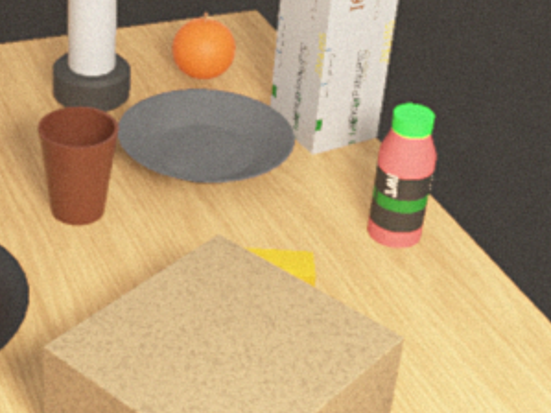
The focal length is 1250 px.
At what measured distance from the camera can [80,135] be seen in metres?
1.035

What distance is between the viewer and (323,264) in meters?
1.017

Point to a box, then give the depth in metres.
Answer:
(338, 13), 1.073 metres

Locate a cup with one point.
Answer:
[78,166]

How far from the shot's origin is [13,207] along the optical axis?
1.039 metres

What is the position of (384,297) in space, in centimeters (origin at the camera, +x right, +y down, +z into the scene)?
(8.2, 6.9, 99.1)

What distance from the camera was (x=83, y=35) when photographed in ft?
3.742

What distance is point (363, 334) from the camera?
83.2 cm

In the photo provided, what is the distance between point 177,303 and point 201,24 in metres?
0.451

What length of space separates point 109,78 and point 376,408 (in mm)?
458

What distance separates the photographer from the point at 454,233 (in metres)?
1.070

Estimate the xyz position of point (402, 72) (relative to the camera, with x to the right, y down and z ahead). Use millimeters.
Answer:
(279, -297, 2831)

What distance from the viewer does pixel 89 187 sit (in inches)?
39.47

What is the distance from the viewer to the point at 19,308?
0.905 meters
